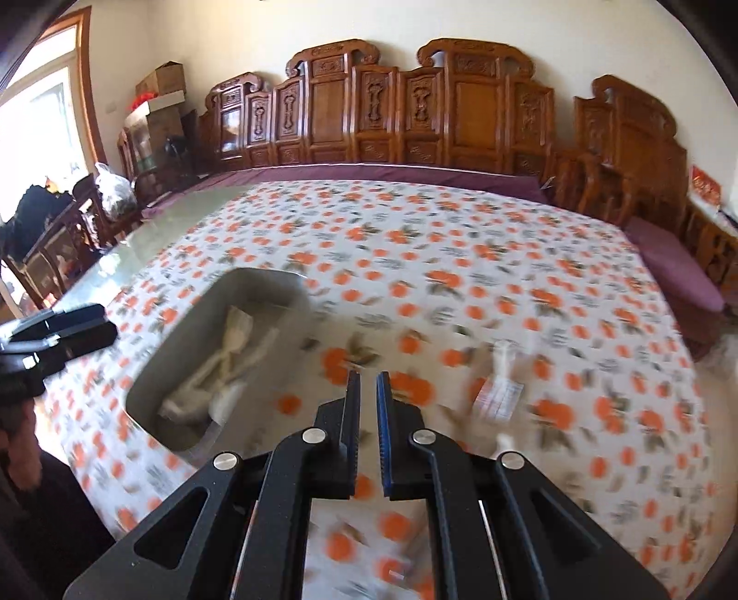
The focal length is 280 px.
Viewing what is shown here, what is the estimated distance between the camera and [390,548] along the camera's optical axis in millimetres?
145

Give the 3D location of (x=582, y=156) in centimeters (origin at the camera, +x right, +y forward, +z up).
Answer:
(58.3, 51.6, 41.9)

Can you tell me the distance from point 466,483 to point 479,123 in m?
1.313

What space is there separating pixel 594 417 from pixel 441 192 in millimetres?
532

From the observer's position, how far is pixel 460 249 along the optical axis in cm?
40.0

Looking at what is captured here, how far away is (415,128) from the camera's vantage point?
3.500 ft

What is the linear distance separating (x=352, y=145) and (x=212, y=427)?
1.346 meters

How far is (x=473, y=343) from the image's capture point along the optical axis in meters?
0.273

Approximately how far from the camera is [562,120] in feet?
2.660

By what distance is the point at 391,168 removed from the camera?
1092mm

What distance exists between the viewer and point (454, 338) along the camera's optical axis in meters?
0.280

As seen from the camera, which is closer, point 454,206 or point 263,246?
point 263,246

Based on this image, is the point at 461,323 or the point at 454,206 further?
the point at 454,206

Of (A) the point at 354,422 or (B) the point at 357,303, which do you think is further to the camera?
(B) the point at 357,303

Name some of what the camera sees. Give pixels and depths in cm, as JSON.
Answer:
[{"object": "small packet", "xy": [501, 397], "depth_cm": 22.5}, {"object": "tray", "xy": [184, 350], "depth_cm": 25.8}]

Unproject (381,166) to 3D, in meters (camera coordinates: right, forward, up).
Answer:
(0.061, 1.139, 0.641)

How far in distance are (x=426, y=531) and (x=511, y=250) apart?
1.282 ft

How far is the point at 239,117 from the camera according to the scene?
51.87 inches
